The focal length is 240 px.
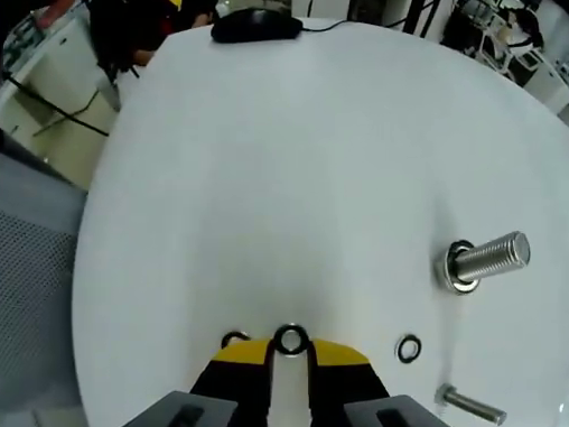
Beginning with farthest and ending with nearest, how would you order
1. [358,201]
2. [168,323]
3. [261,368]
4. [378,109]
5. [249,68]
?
[249,68] > [378,109] > [358,201] > [168,323] > [261,368]

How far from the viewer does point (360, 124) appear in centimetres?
17.1

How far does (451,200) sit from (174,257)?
19.8cm

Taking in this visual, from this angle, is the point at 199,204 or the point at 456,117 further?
the point at 456,117

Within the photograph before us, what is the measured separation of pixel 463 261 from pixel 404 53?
0.268 metres

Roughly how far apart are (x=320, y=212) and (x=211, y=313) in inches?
3.45

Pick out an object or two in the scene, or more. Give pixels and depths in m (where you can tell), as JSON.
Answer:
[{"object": "thin small bolt", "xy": [470, 404]}, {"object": "black mouse", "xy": [255, 26]}, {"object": "large bolt", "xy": [485, 260]}, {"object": "washer", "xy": [290, 340], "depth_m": 0.116}]

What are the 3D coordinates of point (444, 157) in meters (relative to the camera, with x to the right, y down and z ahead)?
(0.132, -0.050, 0.163)

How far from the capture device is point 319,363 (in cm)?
8.1

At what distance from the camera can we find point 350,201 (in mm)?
146

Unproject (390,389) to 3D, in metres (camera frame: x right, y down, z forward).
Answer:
(0.064, 0.102, 0.102)

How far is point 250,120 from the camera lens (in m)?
0.172

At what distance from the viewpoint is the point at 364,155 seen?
0.524 feet

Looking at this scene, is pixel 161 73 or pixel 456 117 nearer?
pixel 456 117

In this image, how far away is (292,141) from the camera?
0.536 feet

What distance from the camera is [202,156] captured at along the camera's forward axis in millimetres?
160

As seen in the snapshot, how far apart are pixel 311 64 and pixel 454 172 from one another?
0.163m

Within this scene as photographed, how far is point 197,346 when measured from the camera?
11.4 centimetres
